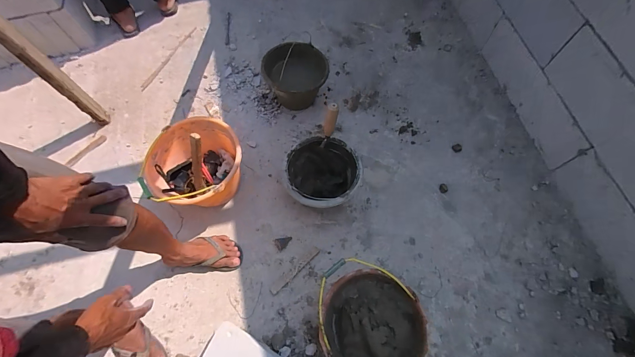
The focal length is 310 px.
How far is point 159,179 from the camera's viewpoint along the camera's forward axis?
1.006 meters

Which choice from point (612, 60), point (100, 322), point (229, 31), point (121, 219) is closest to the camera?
point (100, 322)

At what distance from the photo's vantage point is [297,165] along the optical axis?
107.1 cm

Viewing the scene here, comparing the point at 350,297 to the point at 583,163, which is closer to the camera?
the point at 350,297

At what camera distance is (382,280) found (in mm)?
883

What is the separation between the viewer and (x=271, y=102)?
127.5 cm

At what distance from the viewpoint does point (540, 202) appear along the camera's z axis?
1.076 metres

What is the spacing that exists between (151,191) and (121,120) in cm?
46.0

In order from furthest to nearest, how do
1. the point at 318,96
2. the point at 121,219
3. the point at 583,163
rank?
the point at 318,96
the point at 583,163
the point at 121,219

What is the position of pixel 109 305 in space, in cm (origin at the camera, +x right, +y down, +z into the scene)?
(-36.3, 22.1, 55.9)

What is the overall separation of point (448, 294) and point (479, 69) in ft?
2.980

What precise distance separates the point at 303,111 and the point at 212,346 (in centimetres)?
85.8

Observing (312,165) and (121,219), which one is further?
(312,165)

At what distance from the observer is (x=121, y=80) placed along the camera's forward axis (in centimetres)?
128.6

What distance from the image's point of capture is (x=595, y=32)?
0.857m

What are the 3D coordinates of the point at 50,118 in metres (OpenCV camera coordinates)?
(-1.062, -0.239, 1.259)

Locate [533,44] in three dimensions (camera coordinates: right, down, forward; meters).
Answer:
(0.756, -0.468, 1.083)

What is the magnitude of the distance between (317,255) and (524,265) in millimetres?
670

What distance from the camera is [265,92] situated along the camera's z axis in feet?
4.226

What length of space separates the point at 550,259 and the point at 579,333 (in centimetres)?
21.5

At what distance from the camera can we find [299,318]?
988 mm

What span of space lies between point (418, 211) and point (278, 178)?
20.09 inches
